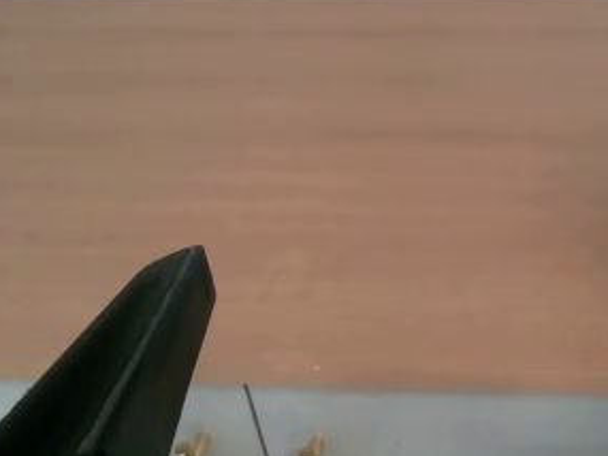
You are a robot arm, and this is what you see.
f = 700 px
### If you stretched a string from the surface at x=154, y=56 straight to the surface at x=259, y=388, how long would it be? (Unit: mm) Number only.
450

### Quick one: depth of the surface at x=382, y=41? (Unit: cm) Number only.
74.1

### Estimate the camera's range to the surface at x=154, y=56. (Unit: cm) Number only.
75.8

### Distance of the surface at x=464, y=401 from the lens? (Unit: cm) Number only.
40.2

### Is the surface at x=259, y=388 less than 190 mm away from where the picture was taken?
no

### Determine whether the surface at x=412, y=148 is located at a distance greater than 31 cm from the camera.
yes

